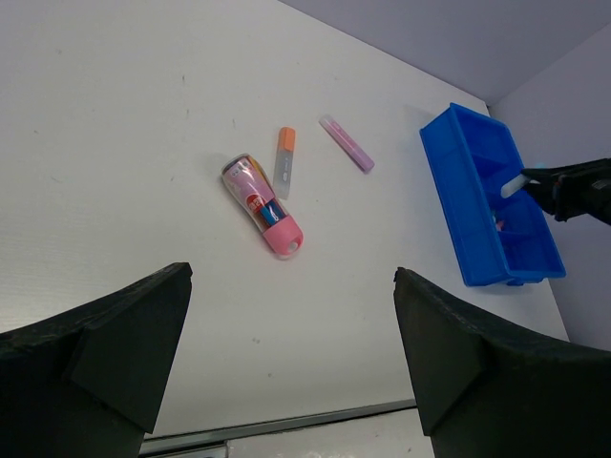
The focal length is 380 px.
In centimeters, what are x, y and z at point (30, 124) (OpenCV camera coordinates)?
(-28.1, -11.0, 37.8)

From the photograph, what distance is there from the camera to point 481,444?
0.078 metres

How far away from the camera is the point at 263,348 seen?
420 mm

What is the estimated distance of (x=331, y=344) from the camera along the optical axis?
467 mm

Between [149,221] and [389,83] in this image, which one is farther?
[389,83]

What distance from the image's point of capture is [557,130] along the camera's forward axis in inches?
34.73

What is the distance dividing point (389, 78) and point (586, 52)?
1.555 ft

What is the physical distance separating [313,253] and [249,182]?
13.2 cm

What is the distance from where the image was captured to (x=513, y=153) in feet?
2.579

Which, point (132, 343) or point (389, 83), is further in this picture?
point (389, 83)

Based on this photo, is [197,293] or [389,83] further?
[389,83]

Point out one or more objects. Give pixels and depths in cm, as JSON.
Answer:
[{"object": "orange-capped marker", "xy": [284, 162], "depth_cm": 52.8}, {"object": "lilac marker", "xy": [348, 143], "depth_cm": 61.4}, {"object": "tube", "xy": [263, 204], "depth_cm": 45.0}]

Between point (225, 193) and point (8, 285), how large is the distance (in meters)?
0.237

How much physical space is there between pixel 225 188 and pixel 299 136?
6.55 inches

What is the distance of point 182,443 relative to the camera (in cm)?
34.4

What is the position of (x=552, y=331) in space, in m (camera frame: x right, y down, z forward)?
(0.499, 0.200, 0.750)

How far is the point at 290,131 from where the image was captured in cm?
55.2

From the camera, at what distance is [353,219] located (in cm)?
57.2
